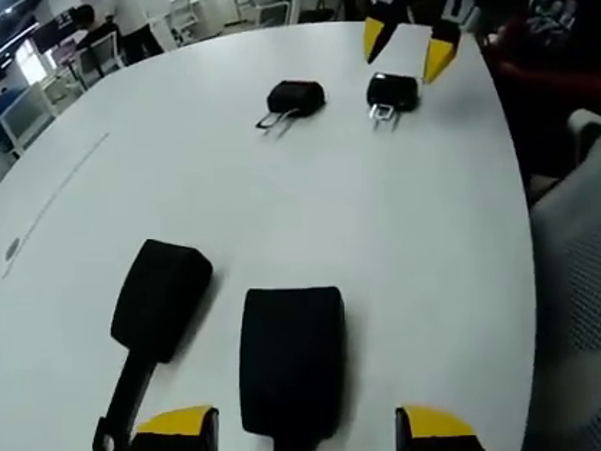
the point at [104, 232] range from camera	25.6cm
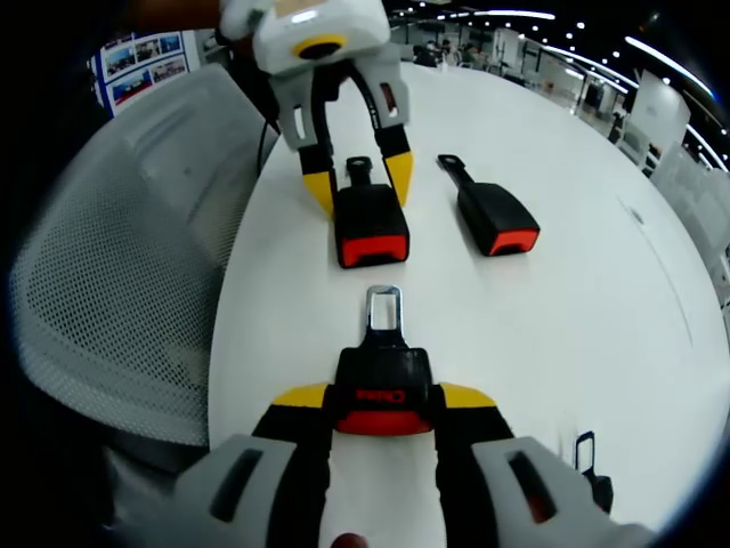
the point at [292, 210] range from camera	21.4cm
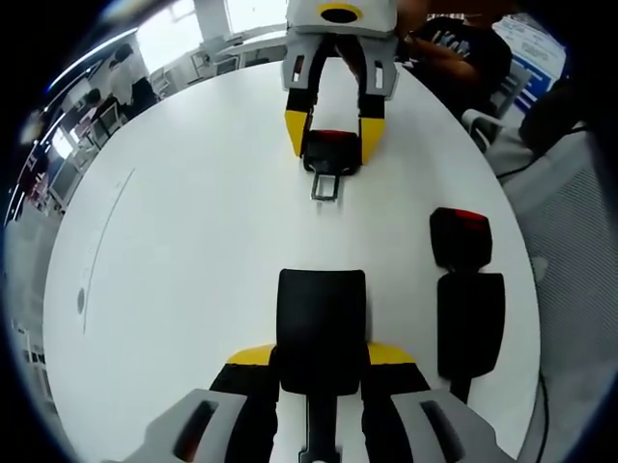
the point at [244, 359] range from camera	8.1cm
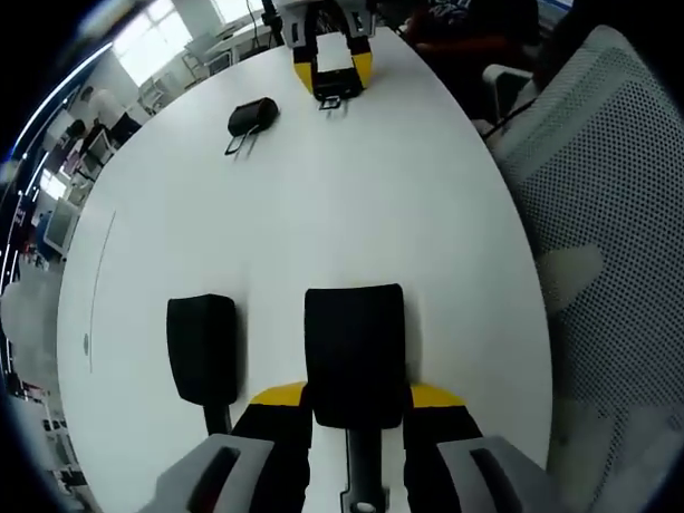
the point at [480, 173] range from camera	15.5cm
